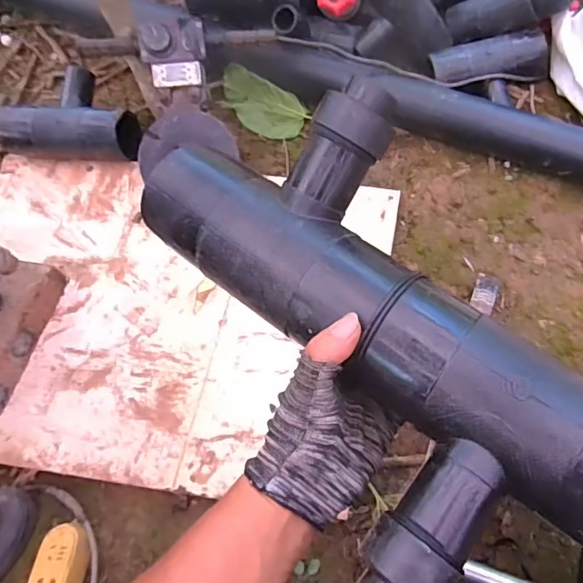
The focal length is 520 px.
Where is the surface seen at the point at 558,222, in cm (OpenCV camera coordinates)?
(47.6, -12.4, 84.8)

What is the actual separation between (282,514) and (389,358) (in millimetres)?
116

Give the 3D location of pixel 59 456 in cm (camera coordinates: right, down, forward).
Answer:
(-32.2, 23.6, 83.6)

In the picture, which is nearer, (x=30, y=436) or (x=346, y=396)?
(x=346, y=396)

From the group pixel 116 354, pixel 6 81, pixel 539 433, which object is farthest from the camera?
pixel 6 81

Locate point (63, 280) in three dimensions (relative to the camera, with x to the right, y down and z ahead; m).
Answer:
(-0.365, -0.022, 0.950)

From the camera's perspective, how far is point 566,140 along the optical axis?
83.9 centimetres

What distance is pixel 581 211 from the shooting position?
33.29 inches

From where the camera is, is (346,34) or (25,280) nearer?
(25,280)

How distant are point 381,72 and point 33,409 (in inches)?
31.37

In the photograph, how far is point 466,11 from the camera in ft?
3.173

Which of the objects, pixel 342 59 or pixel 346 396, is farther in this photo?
pixel 342 59

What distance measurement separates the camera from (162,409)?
833 mm

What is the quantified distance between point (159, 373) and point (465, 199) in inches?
22.95

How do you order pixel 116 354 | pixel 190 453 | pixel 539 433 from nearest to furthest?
1. pixel 539 433
2. pixel 190 453
3. pixel 116 354

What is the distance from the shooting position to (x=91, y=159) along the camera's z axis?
1.049 m

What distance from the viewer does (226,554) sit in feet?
1.048

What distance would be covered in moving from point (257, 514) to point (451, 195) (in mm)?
712

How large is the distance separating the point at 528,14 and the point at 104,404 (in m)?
0.981

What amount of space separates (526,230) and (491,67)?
321mm

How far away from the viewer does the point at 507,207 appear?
86.3 centimetres

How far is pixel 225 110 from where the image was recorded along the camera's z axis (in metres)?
1.034

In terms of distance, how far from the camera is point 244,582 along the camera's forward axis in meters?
0.314
